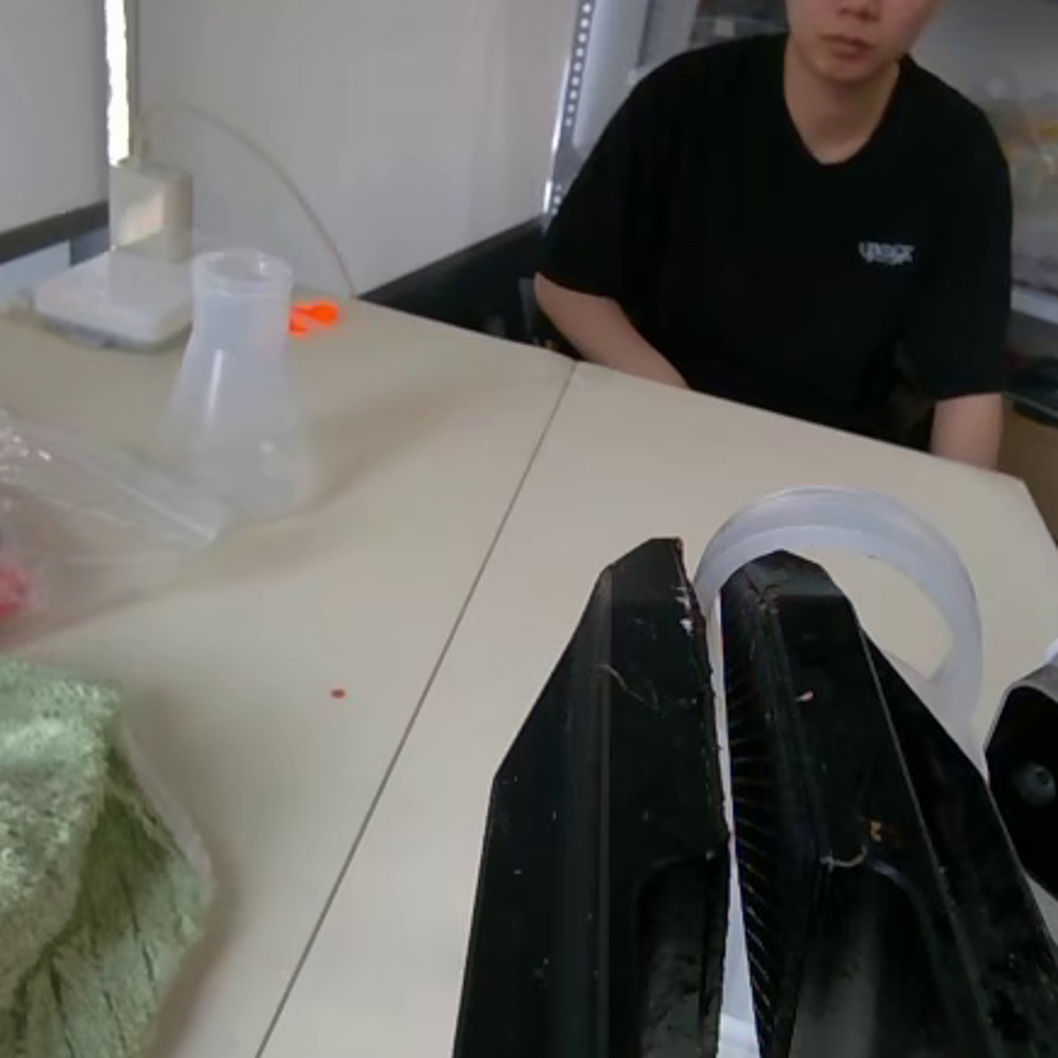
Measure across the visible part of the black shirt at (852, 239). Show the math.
Actual size ≈ 46.8 cm
Edges: (572, 191), (1007, 266)
Apparent size = √((1007 - 572)² + (266 - 191)²) = 441 px
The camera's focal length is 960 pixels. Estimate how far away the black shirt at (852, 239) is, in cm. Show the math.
Depth = focal length × actual size / apparent size = 960 × 46.8 / 441 = 101.9 cm
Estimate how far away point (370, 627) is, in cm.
46.7
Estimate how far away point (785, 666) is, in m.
0.073
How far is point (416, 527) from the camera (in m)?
0.549
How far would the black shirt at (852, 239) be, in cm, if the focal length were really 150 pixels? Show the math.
Depth = focal length × actual size / apparent size = 150 × 46.8 / 441 = 15.9 cm
